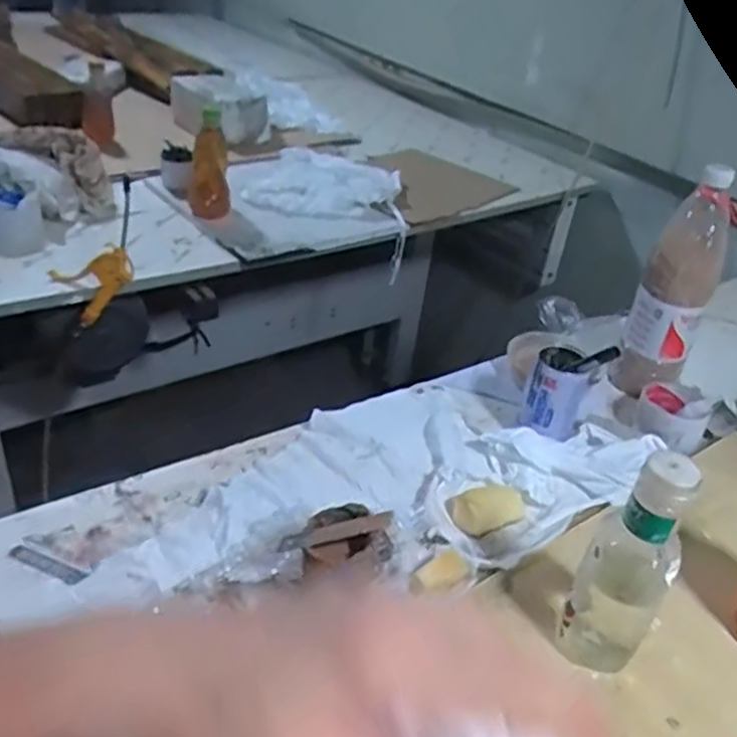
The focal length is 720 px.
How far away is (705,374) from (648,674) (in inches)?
23.05

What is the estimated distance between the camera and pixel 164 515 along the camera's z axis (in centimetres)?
71.5

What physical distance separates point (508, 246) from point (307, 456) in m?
1.031

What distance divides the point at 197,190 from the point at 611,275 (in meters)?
1.027

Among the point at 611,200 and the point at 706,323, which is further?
the point at 611,200

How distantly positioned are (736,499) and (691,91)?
88.0 cm

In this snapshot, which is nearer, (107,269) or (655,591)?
(655,591)

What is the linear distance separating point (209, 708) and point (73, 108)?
1.509 meters

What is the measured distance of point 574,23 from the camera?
1.568 meters

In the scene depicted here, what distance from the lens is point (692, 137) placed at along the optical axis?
54.42 inches

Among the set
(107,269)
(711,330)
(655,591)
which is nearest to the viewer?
(655,591)

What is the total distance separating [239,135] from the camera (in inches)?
60.52

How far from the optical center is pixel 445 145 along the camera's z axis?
176.4cm

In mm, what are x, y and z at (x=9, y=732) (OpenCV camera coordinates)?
(-107, 109, 219)

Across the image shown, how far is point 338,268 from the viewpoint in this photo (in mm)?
1750

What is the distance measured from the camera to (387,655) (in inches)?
8.70

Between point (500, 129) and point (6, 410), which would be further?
point (500, 129)

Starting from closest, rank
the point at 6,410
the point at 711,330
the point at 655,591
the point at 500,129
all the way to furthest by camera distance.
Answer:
the point at 655,591, the point at 711,330, the point at 6,410, the point at 500,129

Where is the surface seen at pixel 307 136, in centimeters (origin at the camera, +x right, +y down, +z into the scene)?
(-14.4, -54.5, 169.2)

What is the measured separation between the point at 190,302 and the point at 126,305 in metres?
0.148

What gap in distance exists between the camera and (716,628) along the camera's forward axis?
64.1cm

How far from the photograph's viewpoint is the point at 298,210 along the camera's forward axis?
1.271 meters

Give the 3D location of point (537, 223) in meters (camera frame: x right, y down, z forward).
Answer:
(0.383, -0.328, 1.633)
